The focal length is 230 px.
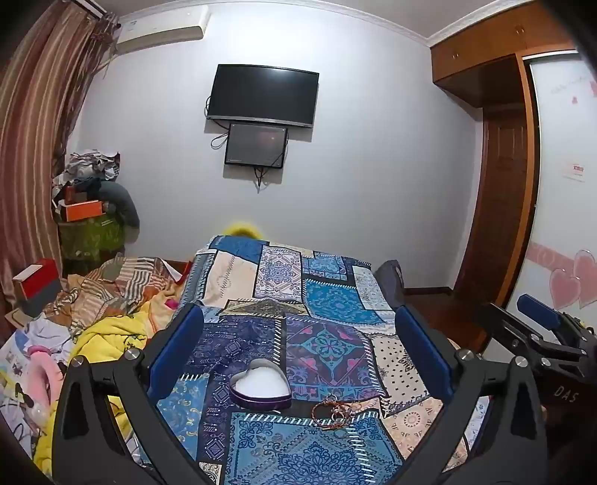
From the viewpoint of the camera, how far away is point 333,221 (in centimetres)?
170.0

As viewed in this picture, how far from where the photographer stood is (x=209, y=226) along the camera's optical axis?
62.46 inches

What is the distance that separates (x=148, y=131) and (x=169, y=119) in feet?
0.662

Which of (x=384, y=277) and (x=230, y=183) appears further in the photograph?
(x=384, y=277)

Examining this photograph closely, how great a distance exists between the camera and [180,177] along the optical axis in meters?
1.457

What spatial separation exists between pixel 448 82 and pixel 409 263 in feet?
5.673

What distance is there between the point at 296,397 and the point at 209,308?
0.332m

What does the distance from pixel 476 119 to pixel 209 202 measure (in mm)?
2685

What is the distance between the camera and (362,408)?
31.4 centimetres

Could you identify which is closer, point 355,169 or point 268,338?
point 268,338

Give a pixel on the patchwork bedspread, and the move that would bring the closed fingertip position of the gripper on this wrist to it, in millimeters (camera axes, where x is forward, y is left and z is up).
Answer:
[328, 299], offset (682, -105, -178)

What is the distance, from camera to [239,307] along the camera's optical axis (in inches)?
24.20

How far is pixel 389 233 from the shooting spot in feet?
5.867

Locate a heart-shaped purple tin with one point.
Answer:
(260,384)

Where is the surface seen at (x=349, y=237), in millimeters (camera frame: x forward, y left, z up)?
(1751, -384, 23)

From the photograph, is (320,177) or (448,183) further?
(448,183)

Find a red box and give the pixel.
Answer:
(37, 280)

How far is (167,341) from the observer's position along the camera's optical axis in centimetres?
7.8

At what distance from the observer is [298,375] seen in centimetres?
38.1

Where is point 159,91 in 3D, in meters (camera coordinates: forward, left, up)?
(1.230, 1.078, 1.143)
